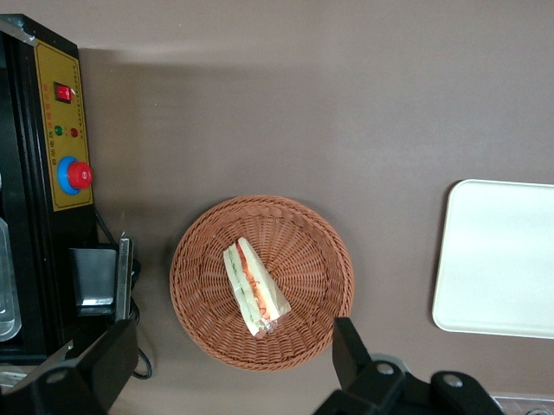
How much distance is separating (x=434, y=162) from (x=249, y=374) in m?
0.497

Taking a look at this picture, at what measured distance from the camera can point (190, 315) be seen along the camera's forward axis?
0.554m

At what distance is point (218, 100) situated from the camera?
549 mm

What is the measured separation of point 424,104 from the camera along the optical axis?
53.9cm

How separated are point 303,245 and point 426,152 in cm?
25.4

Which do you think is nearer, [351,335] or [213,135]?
[351,335]

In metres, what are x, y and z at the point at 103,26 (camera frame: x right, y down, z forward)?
(-0.284, -0.300, 0.539)

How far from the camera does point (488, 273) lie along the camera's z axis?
1.875ft

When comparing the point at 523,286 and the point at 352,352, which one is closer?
the point at 352,352

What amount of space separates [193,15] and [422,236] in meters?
0.522

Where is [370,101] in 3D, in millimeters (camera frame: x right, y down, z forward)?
(147, -179, 542)

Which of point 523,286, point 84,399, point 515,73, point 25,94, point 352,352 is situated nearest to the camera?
point 84,399

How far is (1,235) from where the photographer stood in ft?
1.443

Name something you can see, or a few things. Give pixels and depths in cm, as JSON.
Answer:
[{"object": "sandwich", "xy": [256, 289], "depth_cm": 49.0}]

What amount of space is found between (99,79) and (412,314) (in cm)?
66.5

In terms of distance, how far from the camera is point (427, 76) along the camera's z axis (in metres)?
0.533

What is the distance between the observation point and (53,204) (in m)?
0.463

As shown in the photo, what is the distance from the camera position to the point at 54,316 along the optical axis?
473 mm
